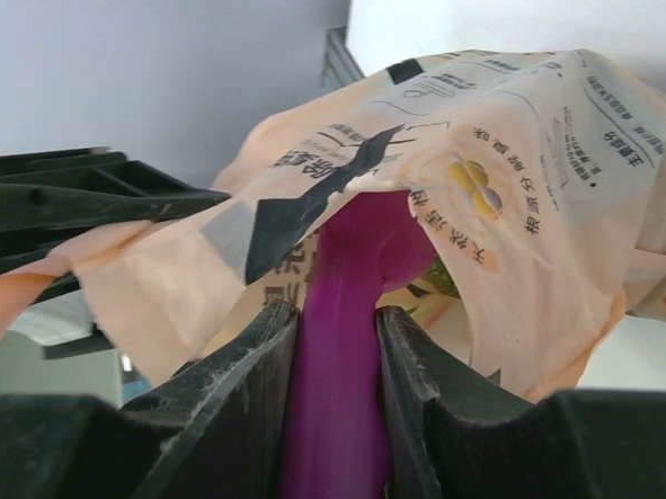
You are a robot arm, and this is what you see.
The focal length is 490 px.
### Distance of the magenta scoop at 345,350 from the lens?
Maybe 11.1 centimeters.

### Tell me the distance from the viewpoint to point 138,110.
Close to 65.5 centimeters.

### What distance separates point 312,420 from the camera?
About 9.5 centimeters.

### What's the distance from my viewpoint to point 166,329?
Maybe 14.8 centimeters.

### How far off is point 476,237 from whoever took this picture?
Roughly 13.2 centimeters from the viewpoint.

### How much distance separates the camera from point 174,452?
The camera is 4.7 centimeters from point 174,452.

